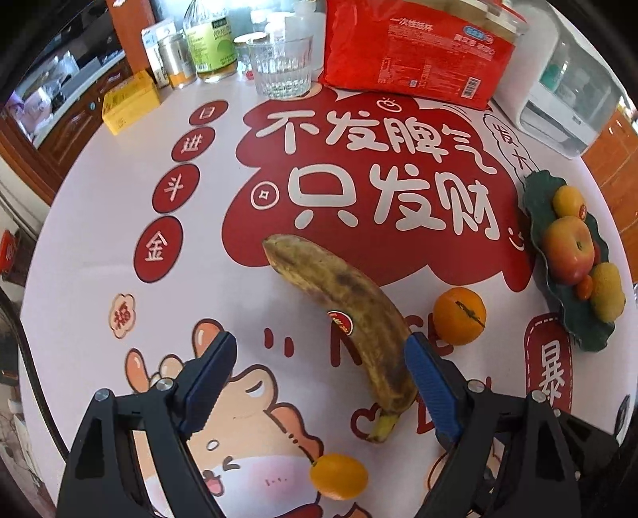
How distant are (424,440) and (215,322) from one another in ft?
0.570

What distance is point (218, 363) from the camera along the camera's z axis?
0.092 meters

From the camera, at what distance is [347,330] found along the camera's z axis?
14.0 cm

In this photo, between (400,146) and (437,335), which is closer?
(437,335)

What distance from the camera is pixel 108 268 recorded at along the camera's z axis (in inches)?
6.83

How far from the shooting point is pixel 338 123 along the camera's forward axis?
0.237 metres

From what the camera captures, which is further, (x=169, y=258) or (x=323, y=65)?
(x=323, y=65)

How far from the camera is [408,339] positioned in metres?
0.108

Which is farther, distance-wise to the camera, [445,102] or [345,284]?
[445,102]

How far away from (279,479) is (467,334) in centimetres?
16.0

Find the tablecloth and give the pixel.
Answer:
(100,247)

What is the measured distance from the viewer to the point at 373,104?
256 millimetres

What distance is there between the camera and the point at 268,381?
0.148 metres

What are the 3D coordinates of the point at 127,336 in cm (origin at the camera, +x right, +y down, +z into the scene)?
(-15.8, 5.5, 15.3)

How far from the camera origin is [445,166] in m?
0.219

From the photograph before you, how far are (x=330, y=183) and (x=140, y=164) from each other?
0.234 meters

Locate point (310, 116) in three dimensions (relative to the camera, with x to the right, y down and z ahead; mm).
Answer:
(-8, -175, 241)

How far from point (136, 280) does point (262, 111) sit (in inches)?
9.16
